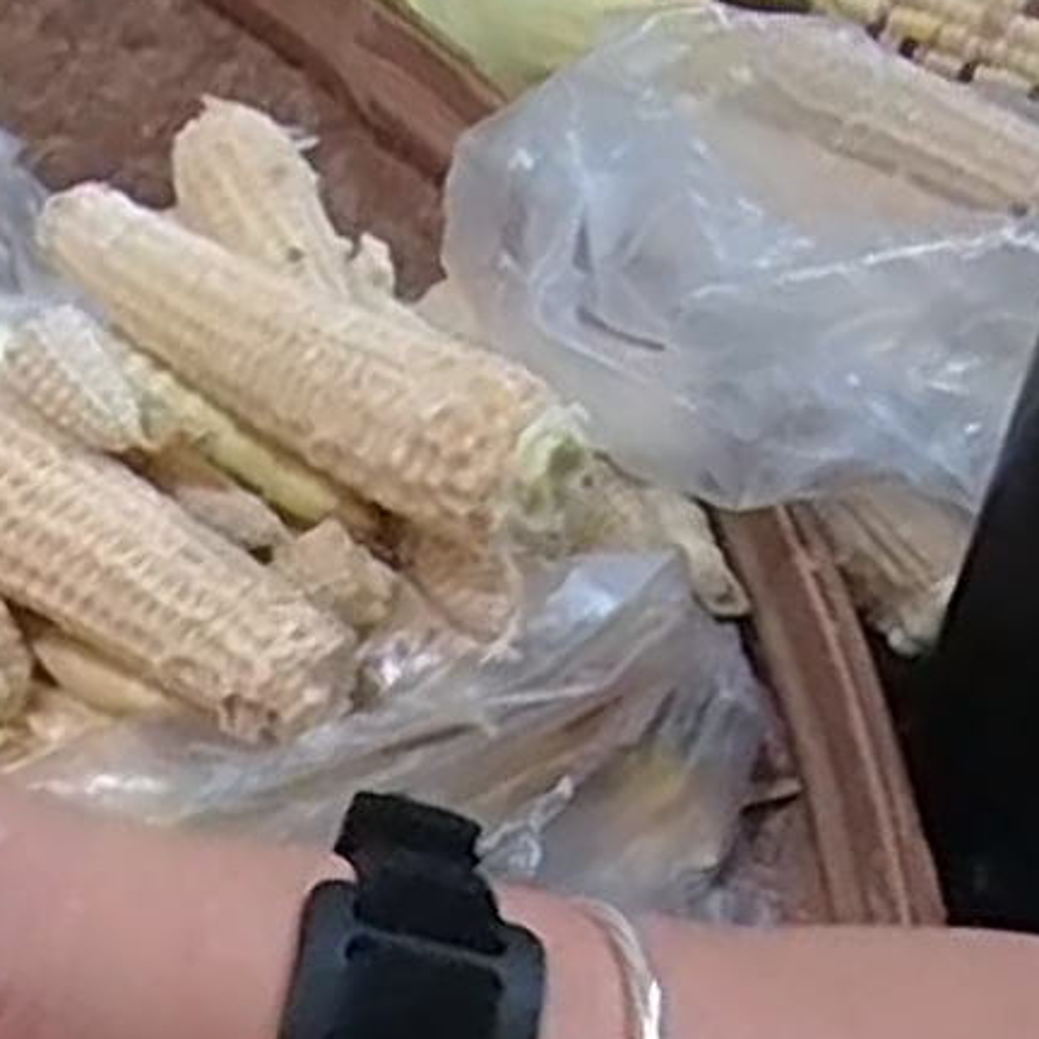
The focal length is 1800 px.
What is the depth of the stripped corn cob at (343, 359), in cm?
39.6
